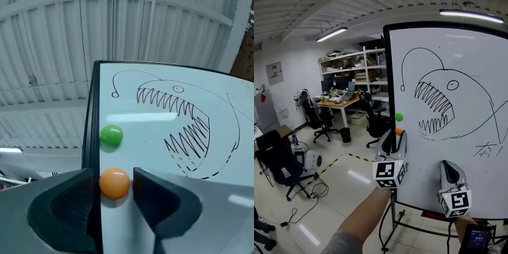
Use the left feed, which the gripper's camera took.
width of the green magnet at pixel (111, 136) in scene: 1 in.
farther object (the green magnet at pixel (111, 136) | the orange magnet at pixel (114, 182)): The green magnet.
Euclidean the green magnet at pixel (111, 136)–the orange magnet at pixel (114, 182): 2 in.
